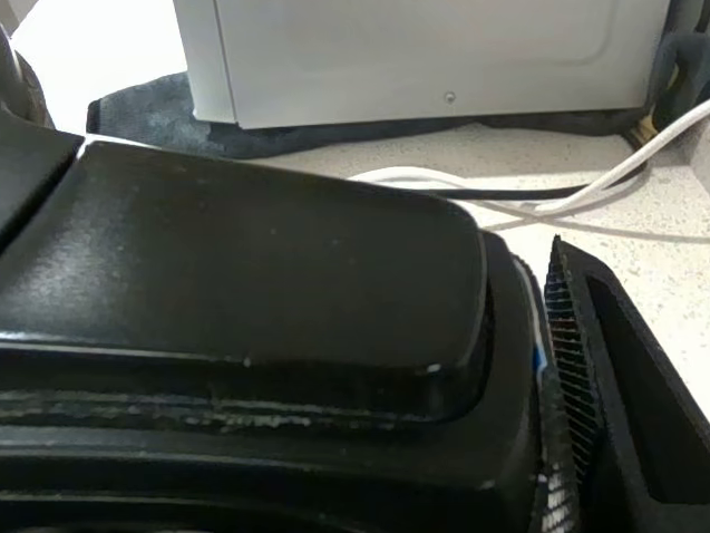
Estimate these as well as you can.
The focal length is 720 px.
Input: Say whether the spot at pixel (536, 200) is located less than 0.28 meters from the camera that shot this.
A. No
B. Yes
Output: A
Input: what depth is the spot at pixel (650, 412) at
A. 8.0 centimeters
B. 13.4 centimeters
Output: A
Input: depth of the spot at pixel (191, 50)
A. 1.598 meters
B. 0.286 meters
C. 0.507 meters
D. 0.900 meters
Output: C
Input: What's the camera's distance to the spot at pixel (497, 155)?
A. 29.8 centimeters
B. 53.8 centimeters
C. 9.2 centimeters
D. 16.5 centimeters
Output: B
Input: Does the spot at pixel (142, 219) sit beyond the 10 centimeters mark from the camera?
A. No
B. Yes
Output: A
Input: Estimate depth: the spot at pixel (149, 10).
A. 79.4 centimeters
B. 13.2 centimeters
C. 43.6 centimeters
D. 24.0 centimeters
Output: A
